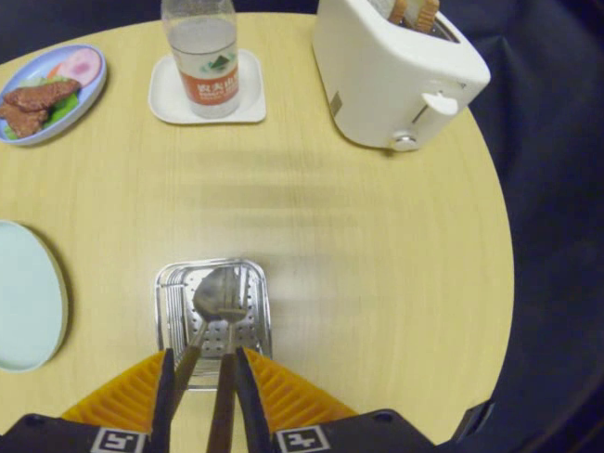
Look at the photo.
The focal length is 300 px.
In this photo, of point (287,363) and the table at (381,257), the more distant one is the table at (381,257).
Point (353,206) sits 32 cm from the camera.
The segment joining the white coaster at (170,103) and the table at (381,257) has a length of 31 cm.
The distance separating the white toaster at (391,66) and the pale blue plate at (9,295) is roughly 47 cm.
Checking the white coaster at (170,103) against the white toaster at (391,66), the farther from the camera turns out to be the white coaster.
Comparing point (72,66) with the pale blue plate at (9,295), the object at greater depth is point (72,66).
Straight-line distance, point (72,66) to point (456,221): 59 cm.
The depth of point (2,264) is 21 cm.
